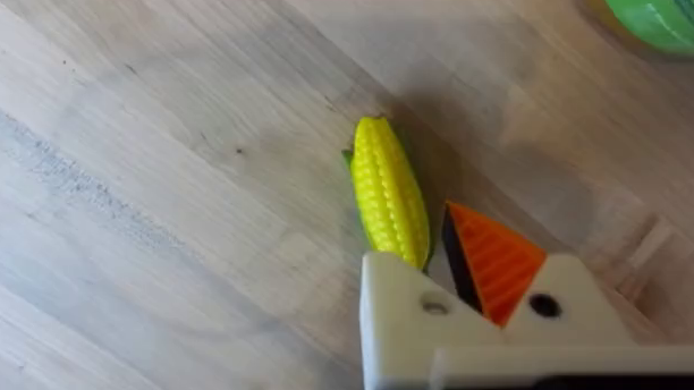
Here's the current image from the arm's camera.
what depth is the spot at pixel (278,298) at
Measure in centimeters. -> 24.3 centimeters.
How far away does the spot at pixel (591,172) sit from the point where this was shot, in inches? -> 8.9 inches.
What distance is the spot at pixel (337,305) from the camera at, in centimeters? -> 24.4 centimeters.
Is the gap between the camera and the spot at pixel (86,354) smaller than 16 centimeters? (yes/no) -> No.
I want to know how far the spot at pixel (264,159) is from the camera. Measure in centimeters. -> 22.5 centimeters.
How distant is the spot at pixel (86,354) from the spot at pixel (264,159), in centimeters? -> 16.6 centimeters.
